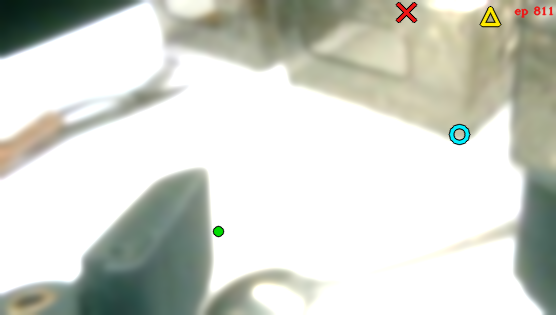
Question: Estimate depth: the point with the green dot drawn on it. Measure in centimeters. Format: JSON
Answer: {"result_cm": 24.6}

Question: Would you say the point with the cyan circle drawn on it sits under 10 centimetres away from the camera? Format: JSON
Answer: {"result": false}

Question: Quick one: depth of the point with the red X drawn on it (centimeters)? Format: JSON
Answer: {"result_cm": 23.9}

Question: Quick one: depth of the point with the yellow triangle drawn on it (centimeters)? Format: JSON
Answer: {"result_cm": 23.0}

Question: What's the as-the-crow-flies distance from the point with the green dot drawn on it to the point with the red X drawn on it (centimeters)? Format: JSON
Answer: {"result_cm": 14.6}

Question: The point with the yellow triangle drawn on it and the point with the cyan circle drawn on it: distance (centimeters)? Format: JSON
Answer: {"result_cm": 6.4}

